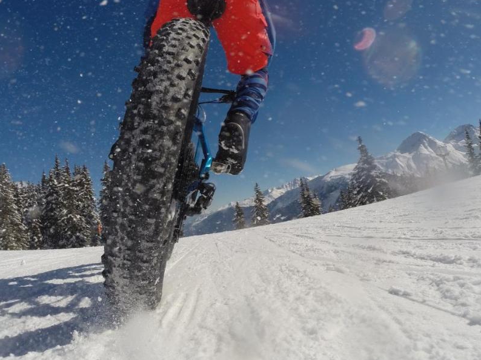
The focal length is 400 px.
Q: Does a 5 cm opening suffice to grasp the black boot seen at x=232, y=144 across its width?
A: No
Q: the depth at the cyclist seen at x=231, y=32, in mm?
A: Around 1597 mm
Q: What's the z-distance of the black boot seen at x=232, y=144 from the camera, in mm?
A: Around 1411 mm
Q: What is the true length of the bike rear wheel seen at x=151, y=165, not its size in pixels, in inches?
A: Around 31.8 in
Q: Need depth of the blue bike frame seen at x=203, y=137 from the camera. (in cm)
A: Around 160.6 cm
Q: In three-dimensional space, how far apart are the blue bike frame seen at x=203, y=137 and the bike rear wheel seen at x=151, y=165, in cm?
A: Around 56.3 cm
